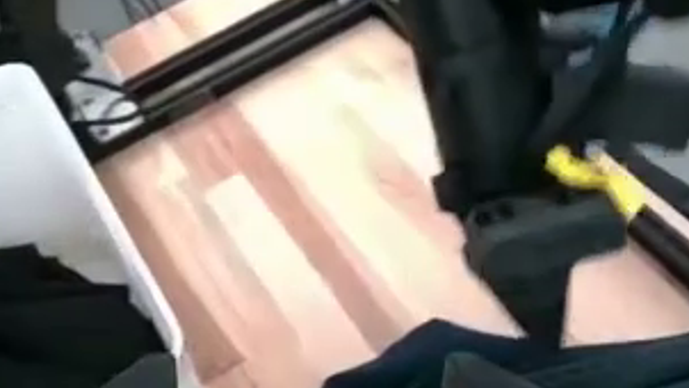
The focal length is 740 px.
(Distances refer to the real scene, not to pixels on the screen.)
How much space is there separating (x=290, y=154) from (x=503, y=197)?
428mm

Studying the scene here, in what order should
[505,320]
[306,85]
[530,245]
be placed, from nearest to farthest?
[530,245]
[505,320]
[306,85]

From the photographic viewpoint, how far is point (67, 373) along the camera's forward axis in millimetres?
495

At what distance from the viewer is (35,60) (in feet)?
2.064

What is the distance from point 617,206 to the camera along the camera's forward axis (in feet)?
0.966

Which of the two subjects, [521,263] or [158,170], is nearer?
[521,263]

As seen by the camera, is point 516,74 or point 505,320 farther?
point 505,320

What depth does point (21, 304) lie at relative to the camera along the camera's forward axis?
0.515 meters

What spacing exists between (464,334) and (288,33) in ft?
1.454

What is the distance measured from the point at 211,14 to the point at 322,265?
1.257ft

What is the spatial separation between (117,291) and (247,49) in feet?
1.219

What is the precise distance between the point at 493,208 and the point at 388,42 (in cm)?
54.3

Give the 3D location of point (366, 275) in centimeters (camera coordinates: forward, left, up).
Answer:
(64.2, -1.7, -7.1)

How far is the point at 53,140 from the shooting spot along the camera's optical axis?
1.784ft

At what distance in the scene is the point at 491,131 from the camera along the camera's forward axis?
33.0 centimetres

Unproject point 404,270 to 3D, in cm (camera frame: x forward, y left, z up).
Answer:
(64.2, -5.0, -6.6)

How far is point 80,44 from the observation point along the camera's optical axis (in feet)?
2.771

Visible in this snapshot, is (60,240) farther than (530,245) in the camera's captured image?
Yes

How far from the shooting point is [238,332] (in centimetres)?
61.4

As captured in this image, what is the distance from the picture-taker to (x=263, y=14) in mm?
852

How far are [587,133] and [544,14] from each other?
0.054 metres

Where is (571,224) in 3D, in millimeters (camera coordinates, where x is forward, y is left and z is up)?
(293, -84, -12)

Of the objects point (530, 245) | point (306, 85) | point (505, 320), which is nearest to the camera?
point (530, 245)
